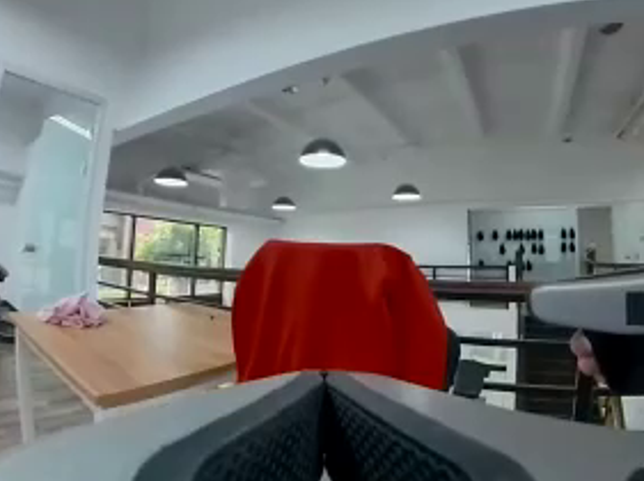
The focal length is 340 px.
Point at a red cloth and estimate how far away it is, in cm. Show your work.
Pixel: (310, 305)
Endpoints: (234, 310), (441, 317)
Size in the image = √((441 − 234)² + (317 − 310)²) = 207 px
Real size ≈ 40.5 cm
Depth = focal length × real size ÷ size in the image = 340 × 40.5 ÷ 207 = 66.5 cm
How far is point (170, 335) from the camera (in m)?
1.238
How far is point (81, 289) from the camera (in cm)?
257.0
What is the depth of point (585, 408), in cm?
104.4
